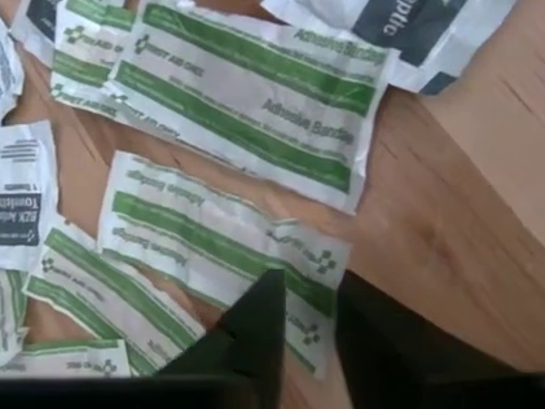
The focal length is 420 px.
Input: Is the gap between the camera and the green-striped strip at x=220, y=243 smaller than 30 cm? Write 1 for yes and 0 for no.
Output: 1
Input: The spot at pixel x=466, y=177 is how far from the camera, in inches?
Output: 4 in from the camera.
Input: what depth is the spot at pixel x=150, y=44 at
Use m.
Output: 0.13 m or so.
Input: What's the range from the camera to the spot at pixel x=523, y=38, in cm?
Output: Estimated at 9 cm.
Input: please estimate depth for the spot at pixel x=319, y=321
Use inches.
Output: Close to 4 in.
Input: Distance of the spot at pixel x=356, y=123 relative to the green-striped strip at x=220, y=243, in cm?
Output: Roughly 5 cm in a straight line.
